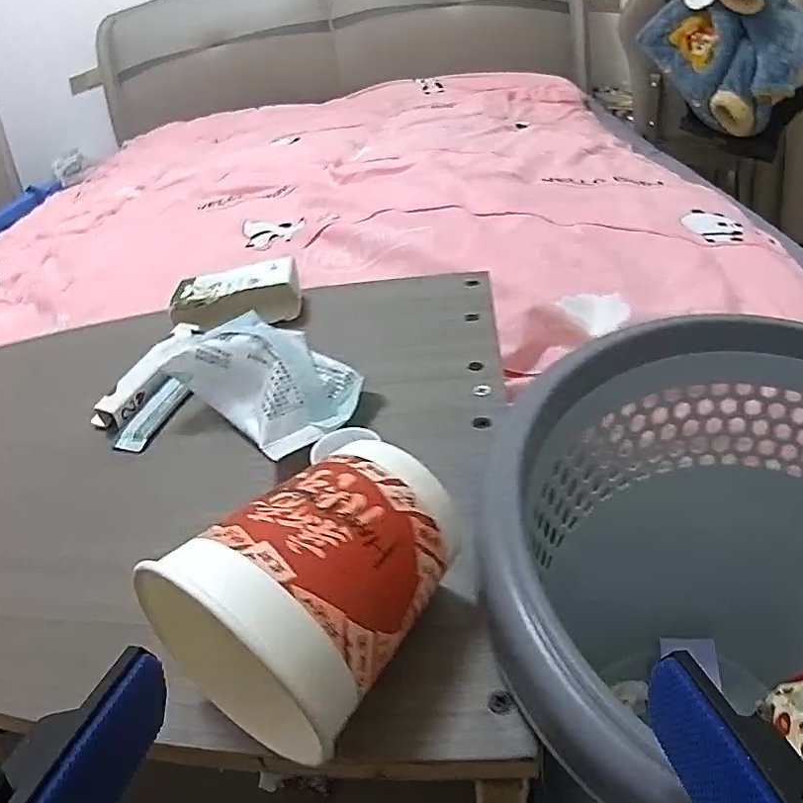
In this photo, the way the paper cup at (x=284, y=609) must go, left or right, to reach the grey perforated basket at (x=783, y=493) is right.
Pushing the paper cup to the grey perforated basket at (x=783, y=493) moves it, in depth from the camera, farther
